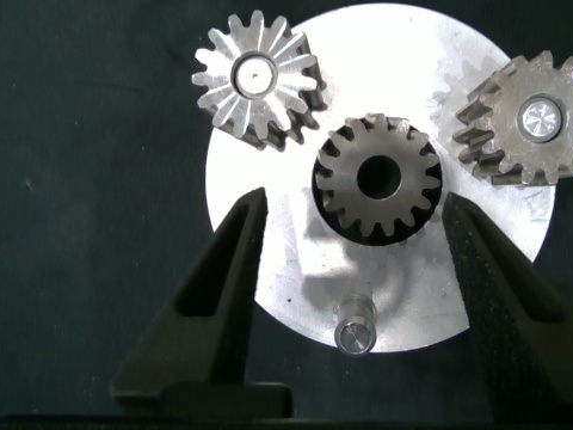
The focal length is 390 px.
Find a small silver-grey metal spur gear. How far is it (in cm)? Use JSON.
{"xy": [528, 114], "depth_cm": 12.3}
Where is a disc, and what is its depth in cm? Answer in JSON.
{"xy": [406, 60], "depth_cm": 14.9}
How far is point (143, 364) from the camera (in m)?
0.07
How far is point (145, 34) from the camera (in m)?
0.16
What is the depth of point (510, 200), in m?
0.15
